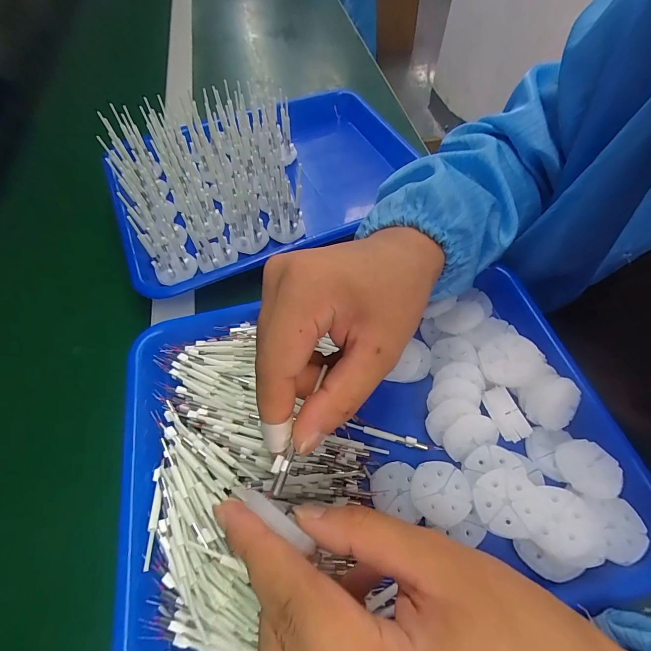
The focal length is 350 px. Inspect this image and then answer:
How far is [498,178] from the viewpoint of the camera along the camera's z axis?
254mm

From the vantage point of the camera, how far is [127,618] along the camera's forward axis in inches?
7.51

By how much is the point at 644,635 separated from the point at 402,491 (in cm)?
12.4

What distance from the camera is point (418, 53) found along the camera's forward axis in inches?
86.67

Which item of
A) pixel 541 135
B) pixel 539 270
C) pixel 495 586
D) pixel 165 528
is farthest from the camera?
pixel 539 270

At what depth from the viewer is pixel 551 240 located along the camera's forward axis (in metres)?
0.28

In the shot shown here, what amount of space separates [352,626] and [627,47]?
1.078 ft

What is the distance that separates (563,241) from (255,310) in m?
0.25

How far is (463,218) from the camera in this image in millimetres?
209

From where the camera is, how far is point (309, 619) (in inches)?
4.38

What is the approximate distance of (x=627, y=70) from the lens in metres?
0.21

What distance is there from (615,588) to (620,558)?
18 millimetres

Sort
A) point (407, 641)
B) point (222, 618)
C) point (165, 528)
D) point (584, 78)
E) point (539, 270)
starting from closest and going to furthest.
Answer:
point (407, 641)
point (222, 618)
point (165, 528)
point (584, 78)
point (539, 270)

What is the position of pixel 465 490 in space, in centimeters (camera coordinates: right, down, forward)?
(9.1, 10.8, 22.8)

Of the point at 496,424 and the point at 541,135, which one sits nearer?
the point at 496,424

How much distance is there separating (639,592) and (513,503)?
0.254 ft

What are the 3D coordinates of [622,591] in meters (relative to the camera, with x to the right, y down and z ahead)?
(0.167, 0.149, 0.196)

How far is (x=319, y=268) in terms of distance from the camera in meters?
0.15

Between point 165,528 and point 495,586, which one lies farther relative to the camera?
point 165,528

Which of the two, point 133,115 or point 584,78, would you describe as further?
point 133,115

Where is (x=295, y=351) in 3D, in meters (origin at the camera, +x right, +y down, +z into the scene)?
(-0.013, 0.011, 0.152)

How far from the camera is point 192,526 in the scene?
0.681ft

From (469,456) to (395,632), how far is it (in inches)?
5.89
